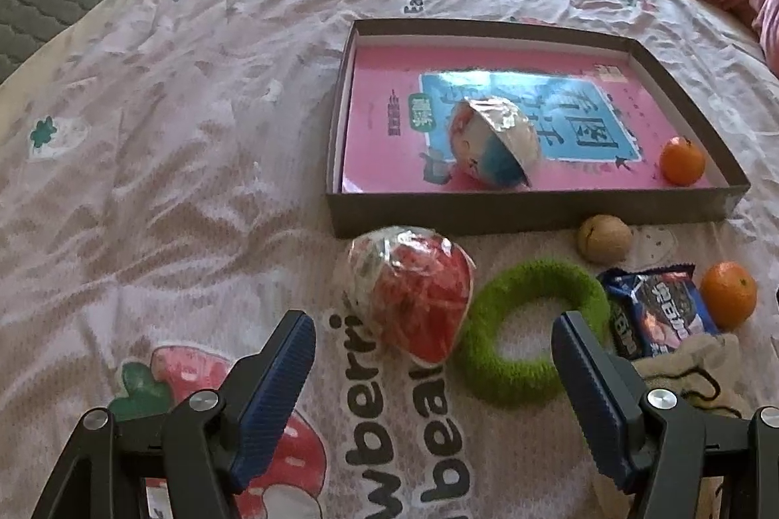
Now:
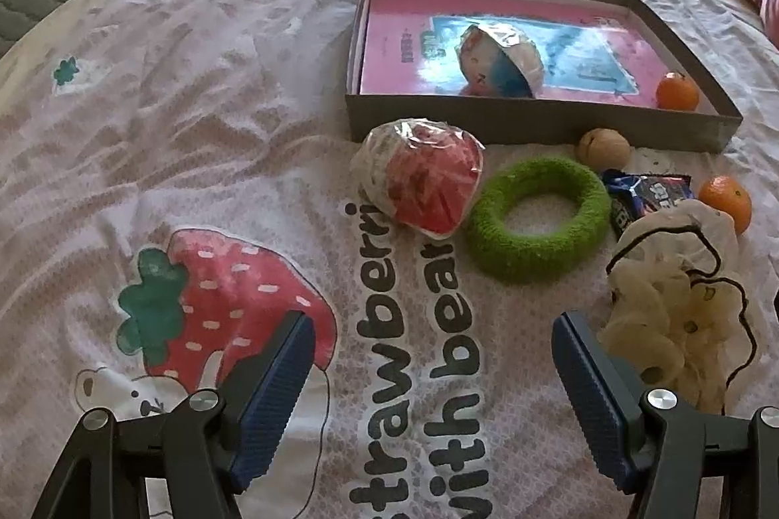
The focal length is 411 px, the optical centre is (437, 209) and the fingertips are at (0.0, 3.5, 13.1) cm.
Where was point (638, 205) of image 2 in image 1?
[639, 313]
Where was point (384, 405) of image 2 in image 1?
out of view
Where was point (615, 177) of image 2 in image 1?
[616, 276]
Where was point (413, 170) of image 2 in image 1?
[399, 300]
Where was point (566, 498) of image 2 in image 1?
out of view
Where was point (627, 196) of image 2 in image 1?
[627, 302]
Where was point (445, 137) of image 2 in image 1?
[432, 260]
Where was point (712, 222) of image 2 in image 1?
[715, 356]
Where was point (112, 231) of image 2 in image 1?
[94, 339]
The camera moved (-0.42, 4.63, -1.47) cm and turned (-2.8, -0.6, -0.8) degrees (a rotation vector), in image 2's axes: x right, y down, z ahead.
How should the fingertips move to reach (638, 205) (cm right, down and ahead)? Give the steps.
In image 1: (639, 313)
Lens distortion: too large to triangulate
Estimated depth ~ 19.6 cm
Right of the camera ~ 10.5 cm
Down from the camera ~ -0.2 cm
From the fingertips = (right, down, depth) - fingertips = (10.5, -0.2, 19.6) - (0.0, 3.5, 13.1) = (10.5, -3.7, 6.5) cm
Between the fingers? no
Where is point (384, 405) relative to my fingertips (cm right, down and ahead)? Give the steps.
In image 1: out of view, so can't triangulate
Estimated depth ~ 15.1 cm
Right of the camera ~ -2.2 cm
Down from the camera ~ 7.9 cm
From the fingertips = (right, down, depth) - fingertips = (-2.2, 7.9, 15.1) - (0.0, 3.5, 13.1) = (-2.2, 4.4, 2.0) cm
Between the fingers? no
